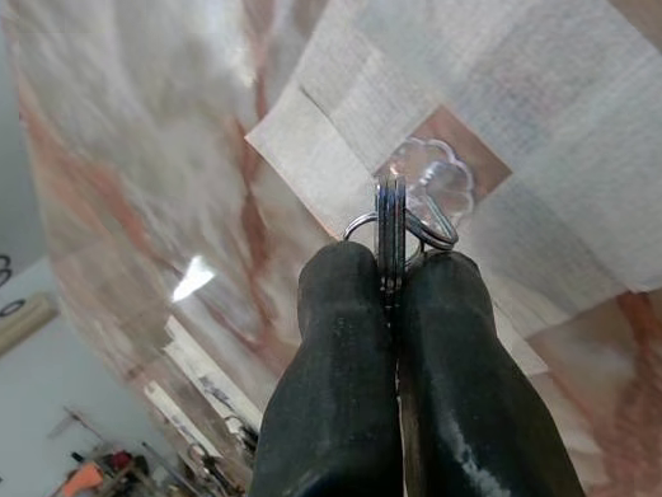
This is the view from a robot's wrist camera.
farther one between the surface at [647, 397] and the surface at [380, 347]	the surface at [647, 397]
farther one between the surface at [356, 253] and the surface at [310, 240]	the surface at [310, 240]
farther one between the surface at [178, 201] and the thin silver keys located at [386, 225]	the surface at [178, 201]
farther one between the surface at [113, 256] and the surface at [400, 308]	the surface at [113, 256]
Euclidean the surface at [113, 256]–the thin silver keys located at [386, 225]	0.294 metres
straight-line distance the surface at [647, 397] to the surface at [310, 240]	0.105 metres
